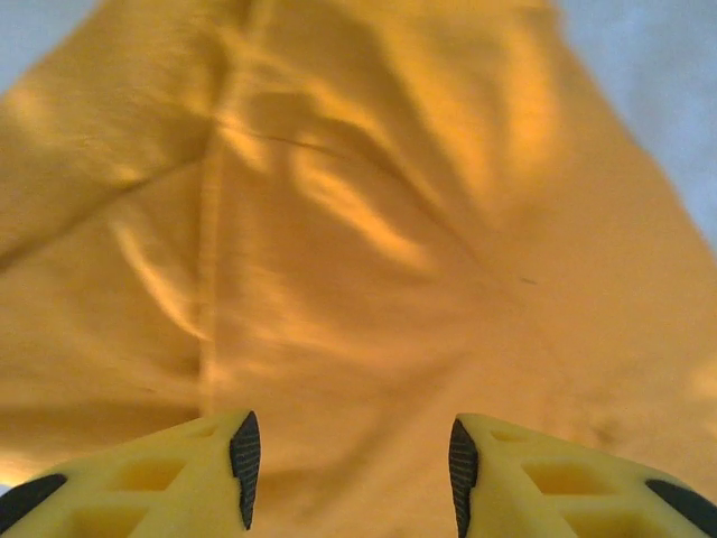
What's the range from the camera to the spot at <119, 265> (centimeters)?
about 11.9 cm

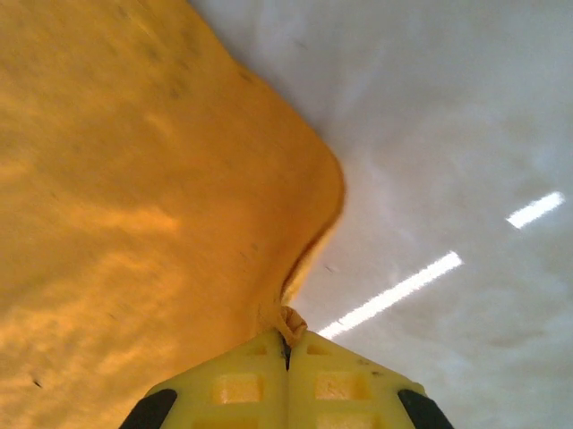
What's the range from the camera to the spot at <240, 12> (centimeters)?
about 12.5 cm

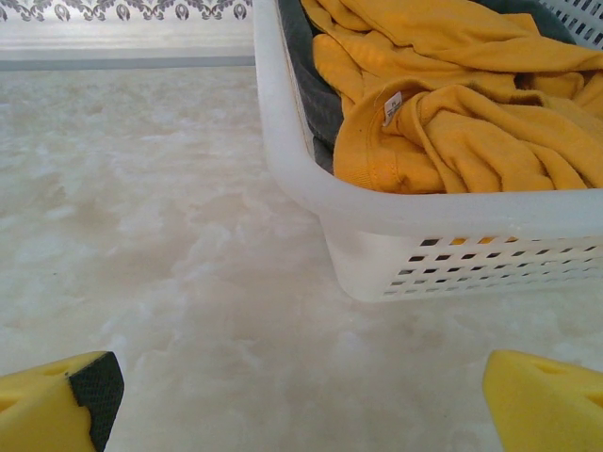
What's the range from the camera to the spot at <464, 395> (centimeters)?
about 16.8 cm

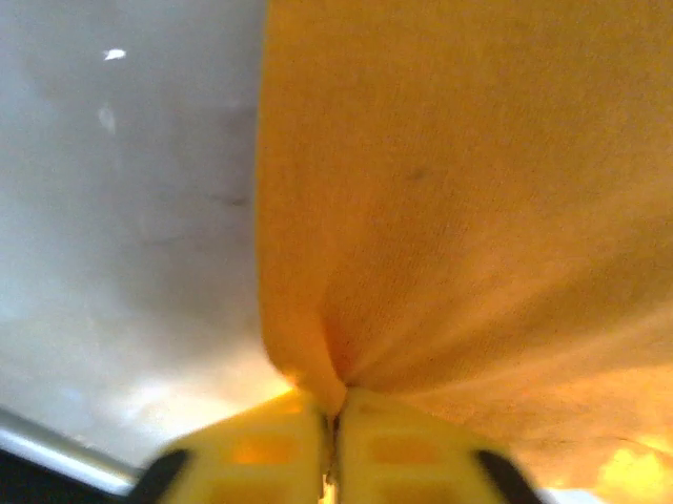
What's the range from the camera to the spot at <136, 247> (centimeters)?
about 7.3 cm

